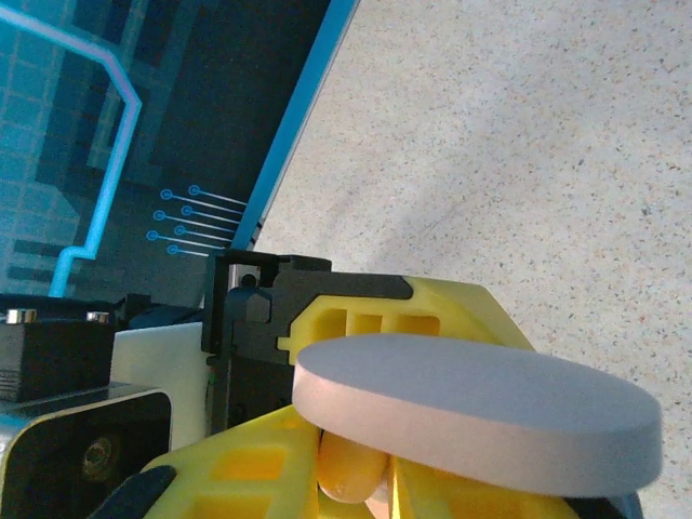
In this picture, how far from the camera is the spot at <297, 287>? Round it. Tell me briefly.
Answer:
Around 11 centimeters.
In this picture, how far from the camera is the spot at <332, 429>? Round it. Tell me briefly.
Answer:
Around 6 centimeters.
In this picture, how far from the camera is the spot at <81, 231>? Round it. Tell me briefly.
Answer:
Around 62 centimeters.
